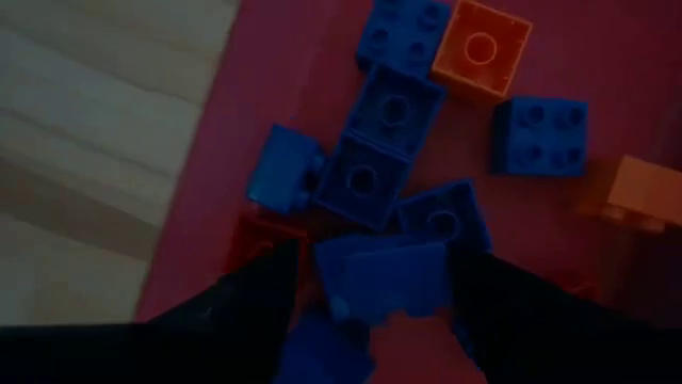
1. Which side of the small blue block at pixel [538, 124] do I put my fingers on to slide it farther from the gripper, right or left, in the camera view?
Left.
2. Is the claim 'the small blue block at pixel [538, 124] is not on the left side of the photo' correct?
Yes.
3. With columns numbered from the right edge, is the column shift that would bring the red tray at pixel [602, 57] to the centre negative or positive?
Positive.
